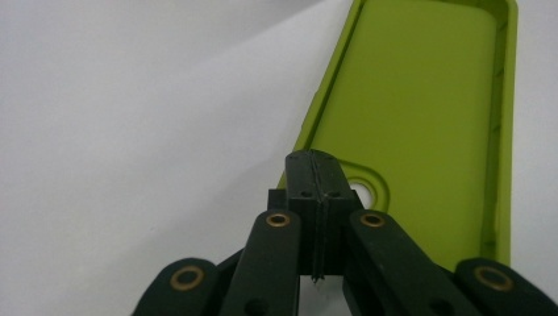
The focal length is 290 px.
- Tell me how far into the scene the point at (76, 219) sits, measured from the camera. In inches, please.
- Maybe 4.8 in.
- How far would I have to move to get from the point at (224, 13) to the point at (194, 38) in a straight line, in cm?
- I get 2.6 cm.
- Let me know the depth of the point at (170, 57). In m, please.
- About 0.162 m from the camera.
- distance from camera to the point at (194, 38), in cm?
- I'd estimate 16.7 cm.
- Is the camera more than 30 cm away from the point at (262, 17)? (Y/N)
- N
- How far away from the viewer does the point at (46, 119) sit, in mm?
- About 150 mm.
